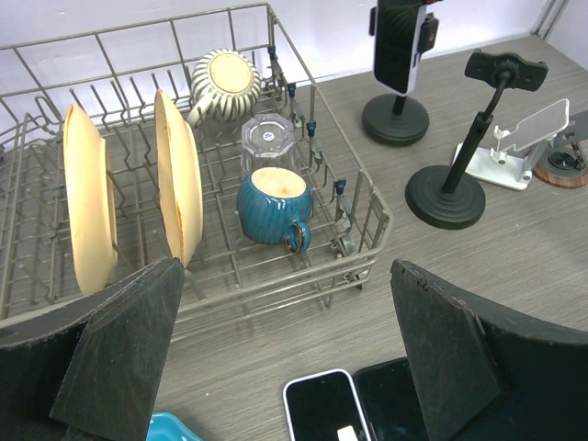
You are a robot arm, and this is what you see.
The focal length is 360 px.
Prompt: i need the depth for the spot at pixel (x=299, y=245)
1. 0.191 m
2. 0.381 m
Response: 2

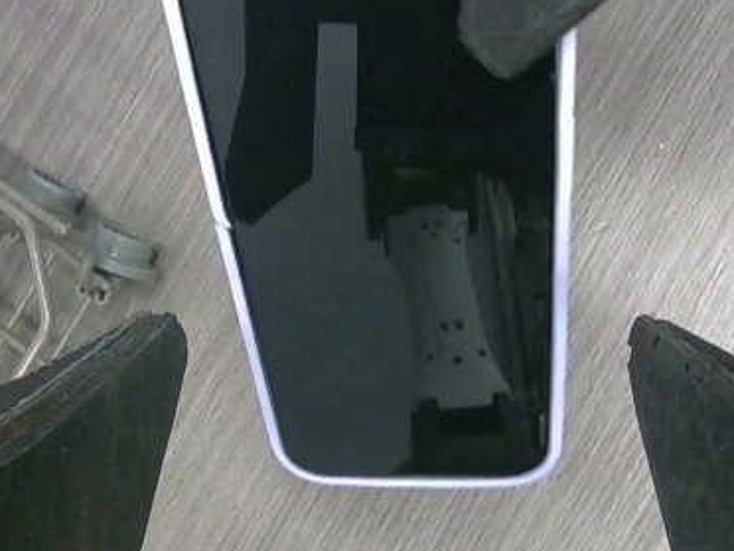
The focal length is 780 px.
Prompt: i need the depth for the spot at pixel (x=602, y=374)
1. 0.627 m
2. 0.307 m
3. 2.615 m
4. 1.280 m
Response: 2

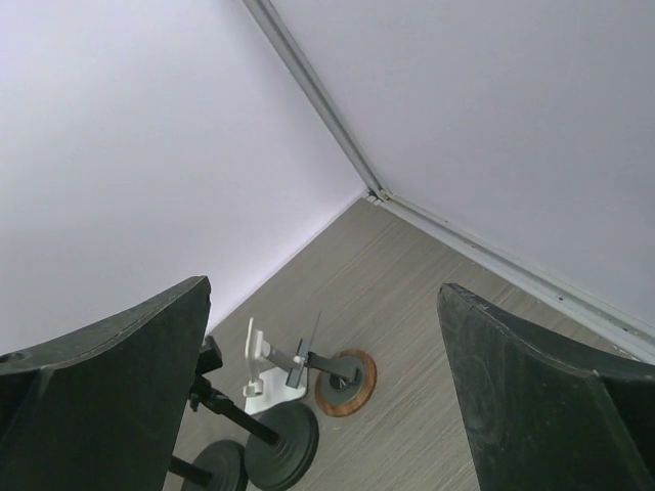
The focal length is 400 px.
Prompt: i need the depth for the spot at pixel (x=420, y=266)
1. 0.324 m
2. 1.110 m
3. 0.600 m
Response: 3

